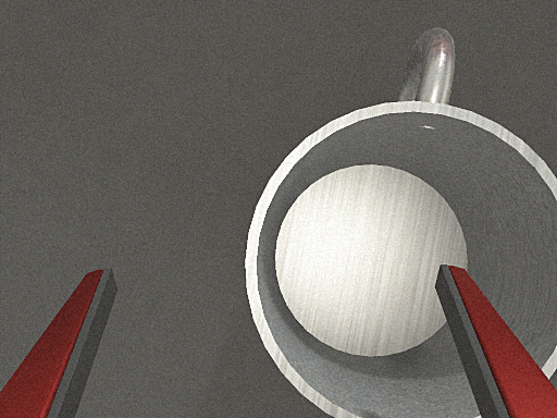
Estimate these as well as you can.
What's the camera's distance to the spot at 390,120, in cm? No need to be exact. -> 15
Given the spot at 234,347 and the spot at 477,205, return the one farther from the camera. -> spot at 234,347
distance camera the mug at pixel 394,245
[cm] No need to be exact. -> 23
